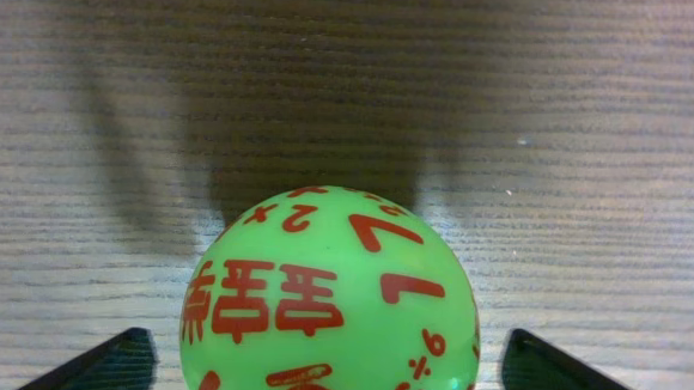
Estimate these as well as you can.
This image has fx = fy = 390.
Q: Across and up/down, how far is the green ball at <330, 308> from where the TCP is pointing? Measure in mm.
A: right: 3, up: 30
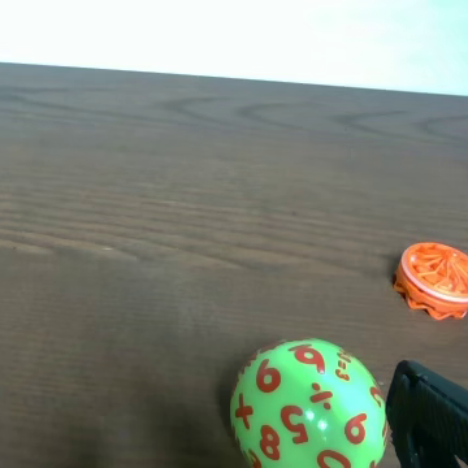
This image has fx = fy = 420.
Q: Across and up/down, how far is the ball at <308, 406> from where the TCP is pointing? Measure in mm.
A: right: 48, down: 54
